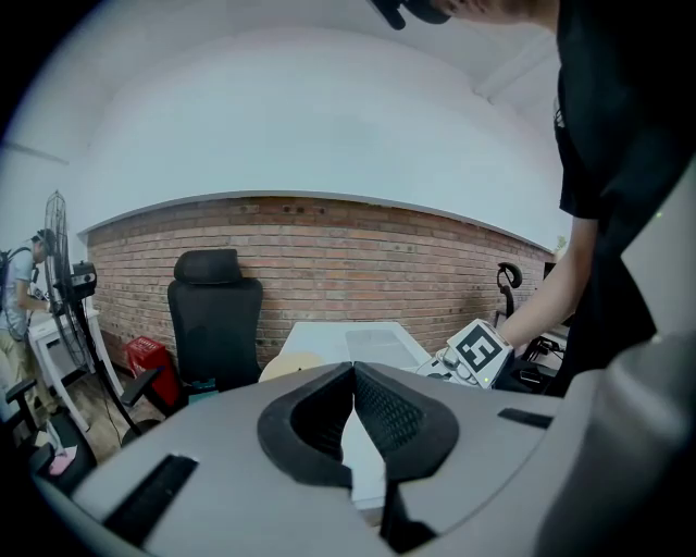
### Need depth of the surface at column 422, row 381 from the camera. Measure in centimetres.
7.5 cm

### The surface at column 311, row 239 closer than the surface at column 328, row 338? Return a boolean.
false

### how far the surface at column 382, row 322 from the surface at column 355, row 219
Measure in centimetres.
64.4 cm

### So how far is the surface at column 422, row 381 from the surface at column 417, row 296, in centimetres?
104.9 cm

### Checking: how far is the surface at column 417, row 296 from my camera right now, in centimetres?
104.3 cm

